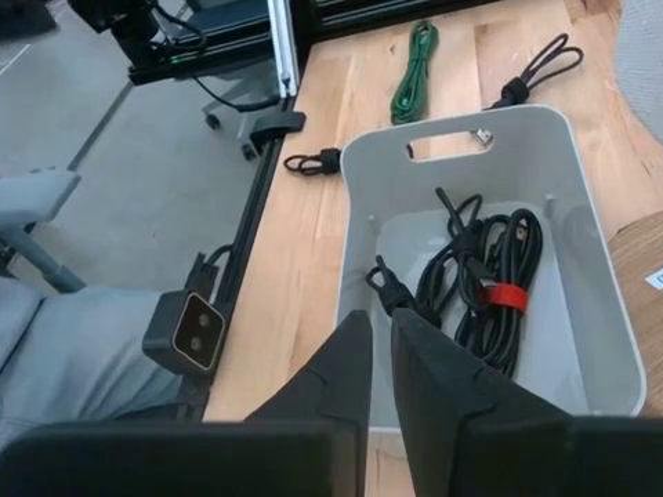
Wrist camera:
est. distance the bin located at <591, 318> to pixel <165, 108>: 2.566 m
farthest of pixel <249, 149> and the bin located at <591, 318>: Pixel <249, 149>
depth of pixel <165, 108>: 2.434 m
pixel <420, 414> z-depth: 0.081 m
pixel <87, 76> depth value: 3.085 m
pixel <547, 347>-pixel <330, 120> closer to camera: Pixel <547, 347>
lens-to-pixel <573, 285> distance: 0.259 m
